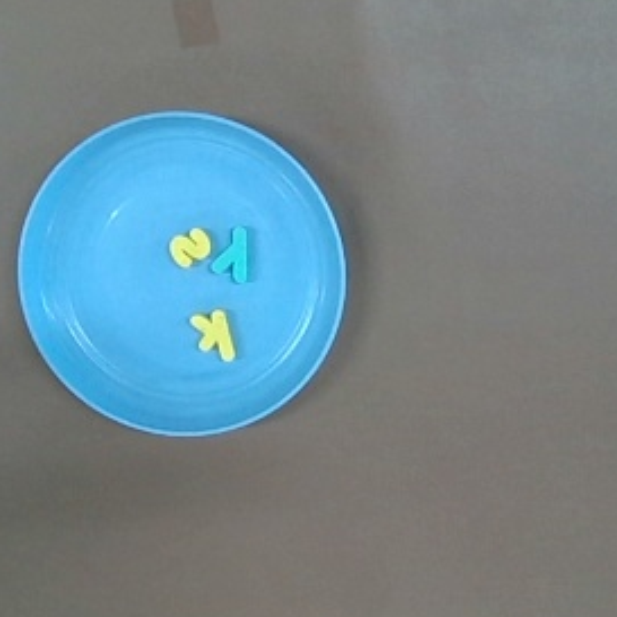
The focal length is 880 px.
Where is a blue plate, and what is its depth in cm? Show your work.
Location: (109, 301)
Edge pixels: (19, 274), (344, 274)
Size in the image = 344 - 19 = 325 px
True size ≈ 19.7 cm
Distance from the camera = focal length × true size / size in the image = 880 × 19.7 / 325 = 53.3 cm
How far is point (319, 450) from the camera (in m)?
0.58
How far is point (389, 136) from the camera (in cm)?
54.0
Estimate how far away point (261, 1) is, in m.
0.52
